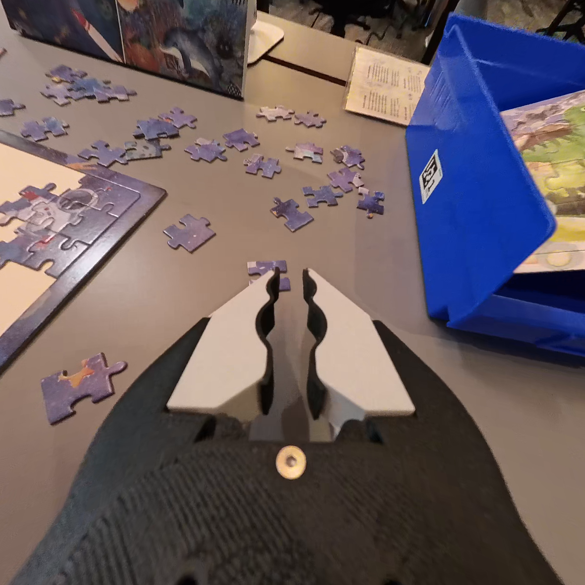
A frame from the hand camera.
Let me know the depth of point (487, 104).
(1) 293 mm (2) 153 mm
(2) 153 mm
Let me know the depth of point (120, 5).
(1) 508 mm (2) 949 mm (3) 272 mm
(3) 272 mm
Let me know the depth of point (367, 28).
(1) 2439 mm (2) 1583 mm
(2) 1583 mm
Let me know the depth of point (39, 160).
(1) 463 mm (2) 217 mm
(2) 217 mm
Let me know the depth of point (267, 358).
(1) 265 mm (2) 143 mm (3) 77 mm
(3) 77 mm
